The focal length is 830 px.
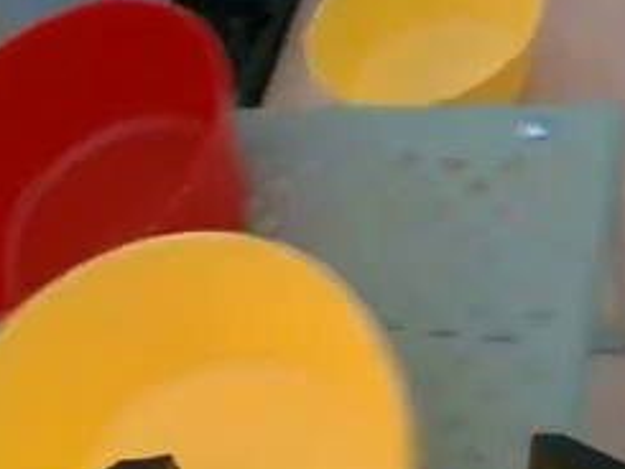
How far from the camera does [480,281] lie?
0.731 ft

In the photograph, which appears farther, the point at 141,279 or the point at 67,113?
the point at 67,113

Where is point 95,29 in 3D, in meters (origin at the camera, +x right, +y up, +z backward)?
(-0.071, 0.066, -0.274)

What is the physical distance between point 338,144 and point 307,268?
0.100m

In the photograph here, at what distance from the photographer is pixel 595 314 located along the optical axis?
8.34 inches

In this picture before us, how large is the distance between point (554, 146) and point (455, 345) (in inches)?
2.63

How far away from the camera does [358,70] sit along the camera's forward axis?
1.476 feet

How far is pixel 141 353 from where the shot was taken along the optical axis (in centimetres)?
20.7

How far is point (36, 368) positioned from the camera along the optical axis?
0.198 m

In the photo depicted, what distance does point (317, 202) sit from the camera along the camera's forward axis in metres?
0.257

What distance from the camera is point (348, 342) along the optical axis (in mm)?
171

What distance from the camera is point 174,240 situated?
192mm

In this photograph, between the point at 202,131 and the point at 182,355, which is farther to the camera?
the point at 202,131

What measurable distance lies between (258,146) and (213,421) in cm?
10.8

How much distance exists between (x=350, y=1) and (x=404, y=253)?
249 mm

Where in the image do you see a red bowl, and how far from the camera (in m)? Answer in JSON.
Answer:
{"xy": [62, 146], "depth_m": 0.294}

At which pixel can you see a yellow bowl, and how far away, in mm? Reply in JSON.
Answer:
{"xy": [266, 467], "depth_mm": 189}

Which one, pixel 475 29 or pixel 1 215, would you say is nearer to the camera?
pixel 1 215

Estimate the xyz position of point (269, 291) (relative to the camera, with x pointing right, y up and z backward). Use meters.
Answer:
(-0.010, -0.013, -0.187)
